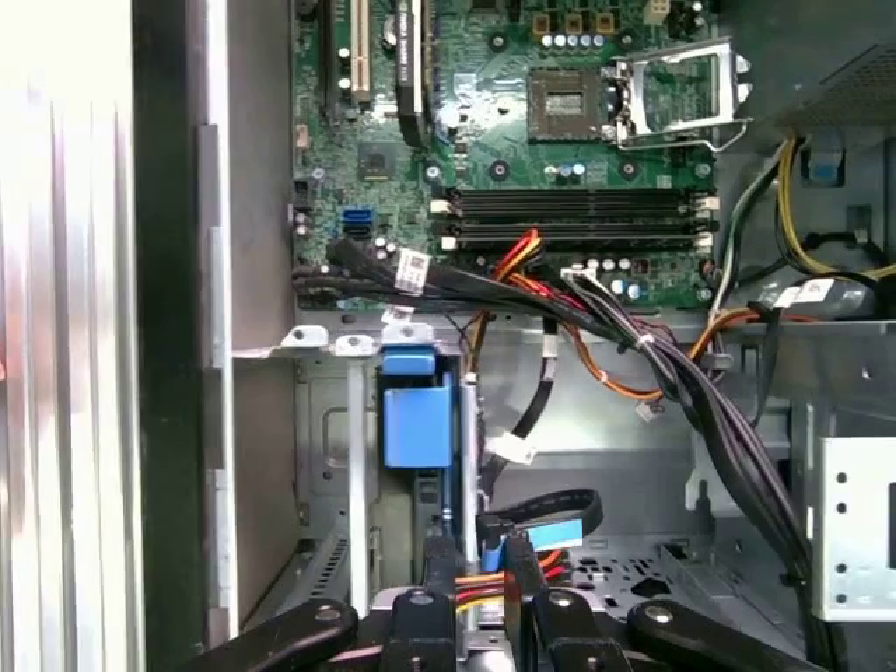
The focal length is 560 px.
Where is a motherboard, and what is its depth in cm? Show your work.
Position in the image: (458, 119)
Opposite edges: (294, 154), (713, 154)
Size in the image = 713 - 294 = 419 px
Physical size: about 24.1 cm
Depth = focal length * physical size / size in the image = 560 * 24.1 / 419 = 32.2 cm
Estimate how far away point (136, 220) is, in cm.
16.7
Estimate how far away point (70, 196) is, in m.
0.340
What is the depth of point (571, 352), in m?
0.338
